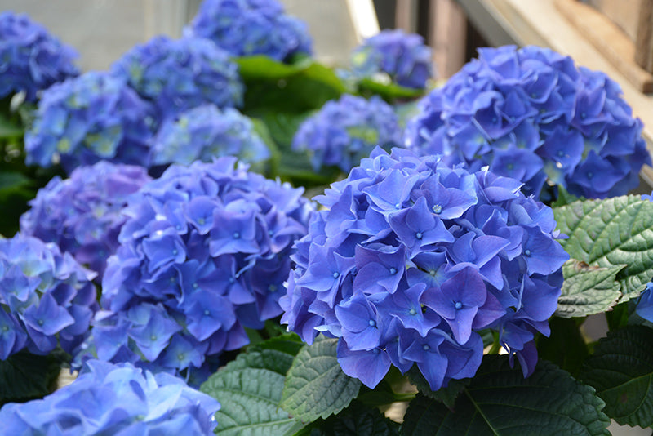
Ignore everything else; how wide is the clustered florets at (x=424, y=269)?
A. 3.7 cm B. 7.8 cm C. 16.7 cm D. 35.4 cm
C
Find the distance between the large green leaf at (x=287, y=85) and the clustered florets at (x=424, y=269).
A. 67.6 cm B. 175.0 cm C. 108.8 cm D. 42.0 cm
A
